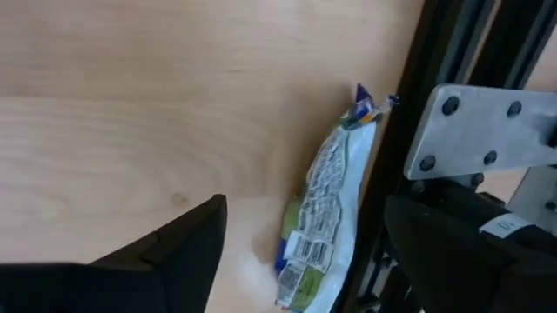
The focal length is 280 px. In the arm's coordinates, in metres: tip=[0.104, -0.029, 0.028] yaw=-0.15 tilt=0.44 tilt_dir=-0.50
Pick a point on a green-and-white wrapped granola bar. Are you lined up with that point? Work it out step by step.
Green-and-white wrapped granola bar: pixel (326, 213)
Going straight down, the gripper lands at: (270, 161)
Offset right in the picture ≈ 0.023 m
Offset up in the picture ≈ -0.028 m
Picture right, in the arm's axes = (cos(yaw), sin(yaw)) = (cos(-0.15), sin(-0.15)) = (0.989, -0.149)
Picture up, in the arm's axes = (-sin(yaw), cos(yaw)) = (0.149, 0.989)
Move = offset right * picture right + offset up * picture up = 0.023 * (0.989, -0.149) + (-0.028) * (0.149, 0.989) = (0.019, -0.031) m
Target = tip + move = (0.104, -0.029) + (0.019, -0.031) = (0.123, -0.060) m
Distance to move = sqrt(0.019^2 + (-0.031)^2) = 0.036 m
Lined up (within 0.02 m)? 0.036 >= 0.02, so no
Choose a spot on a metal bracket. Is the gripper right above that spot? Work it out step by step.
Metal bracket: pixel (487, 130)
Going straight down, the gripper lands at: (270, 161)
Offset right in the picture ≈ 0.121 m
Offset up in the picture ≈ 0.006 m
Picture right, in the arm's axes = (cos(yaw), sin(yaw)) = (cos(-0.15), sin(-0.15)) = (0.989, -0.149)
Picture up, in the arm's axes = (-sin(yaw), cos(yaw)) = (0.149, 0.989)
Move = offset right * picture right + offset up * picture up = 0.121 * (0.989, -0.149) + 0.006 * (0.149, 0.989) = (0.121, -0.012) m
Target = tip + move = (0.104, -0.029) + (0.121, -0.012) = (0.225, -0.041) m
Distance to move = sqrt(0.121^2 + (-0.012)^2) = 0.122 m
Lined up (within 0.02 m)? 0.122 >= 0.02, so no
